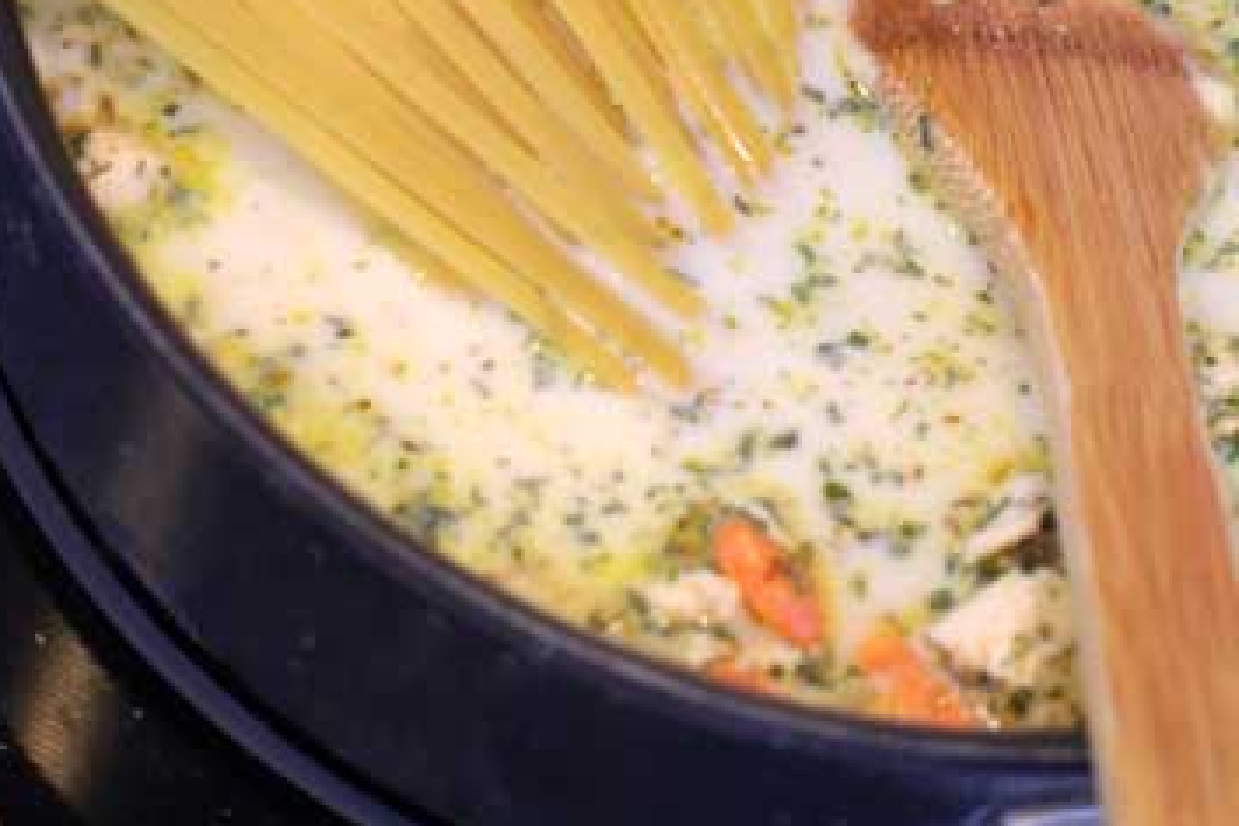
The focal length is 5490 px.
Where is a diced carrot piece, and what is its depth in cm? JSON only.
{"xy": [768, 582], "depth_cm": 85.0}
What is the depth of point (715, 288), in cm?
88.3
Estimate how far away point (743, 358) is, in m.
0.877
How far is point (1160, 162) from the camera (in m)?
0.888
